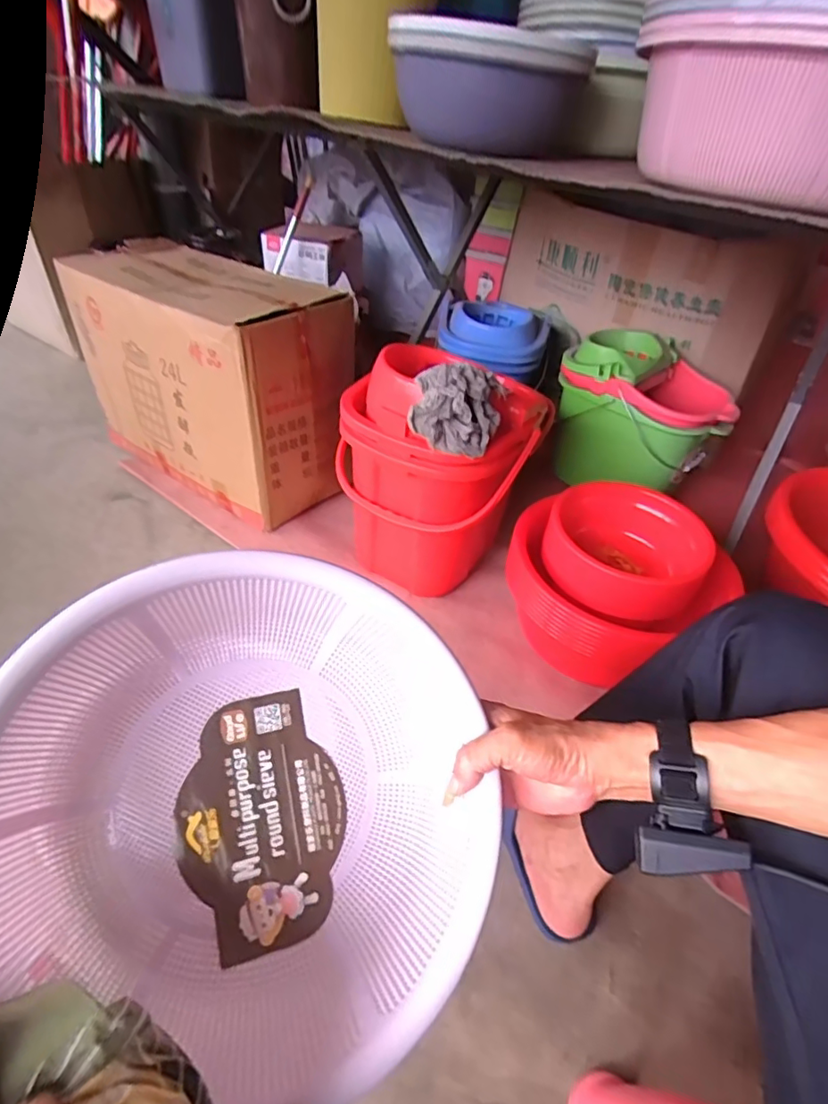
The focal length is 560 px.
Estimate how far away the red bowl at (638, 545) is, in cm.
91.3
